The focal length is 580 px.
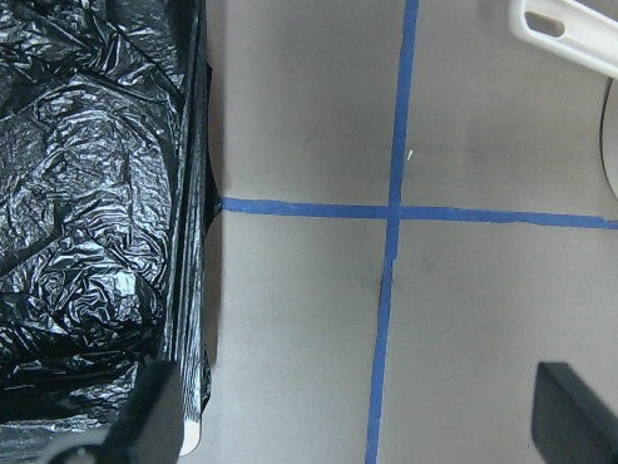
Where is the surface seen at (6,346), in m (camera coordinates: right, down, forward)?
(-0.216, 0.082, 0.412)

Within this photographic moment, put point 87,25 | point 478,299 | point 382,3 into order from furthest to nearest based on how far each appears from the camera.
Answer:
point 478,299 → point 382,3 → point 87,25

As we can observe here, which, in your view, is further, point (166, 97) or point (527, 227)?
point (527, 227)

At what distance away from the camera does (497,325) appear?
469 millimetres

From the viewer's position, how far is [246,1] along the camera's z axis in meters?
0.412

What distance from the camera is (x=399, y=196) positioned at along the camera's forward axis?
1.459 feet

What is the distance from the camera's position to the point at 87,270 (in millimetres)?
413

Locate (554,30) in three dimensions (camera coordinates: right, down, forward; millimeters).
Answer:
(157, -129, 373)

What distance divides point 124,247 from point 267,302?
11.2 cm

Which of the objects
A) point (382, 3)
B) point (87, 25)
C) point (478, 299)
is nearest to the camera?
point (87, 25)

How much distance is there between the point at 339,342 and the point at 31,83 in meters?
0.287

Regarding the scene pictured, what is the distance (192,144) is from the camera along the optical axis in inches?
15.29

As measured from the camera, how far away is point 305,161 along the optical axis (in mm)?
431

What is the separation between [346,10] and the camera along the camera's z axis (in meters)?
0.422

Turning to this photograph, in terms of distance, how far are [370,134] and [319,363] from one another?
17.9cm

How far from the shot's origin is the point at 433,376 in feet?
1.516

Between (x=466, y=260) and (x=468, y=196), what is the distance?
5.1cm

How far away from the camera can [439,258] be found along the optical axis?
0.456 metres

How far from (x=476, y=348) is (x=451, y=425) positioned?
0.219ft

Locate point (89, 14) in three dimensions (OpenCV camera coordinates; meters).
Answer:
(-0.146, -0.145, 0.390)

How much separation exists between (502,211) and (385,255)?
0.329 feet

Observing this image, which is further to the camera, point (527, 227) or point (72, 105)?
point (527, 227)

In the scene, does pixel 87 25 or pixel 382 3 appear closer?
pixel 87 25
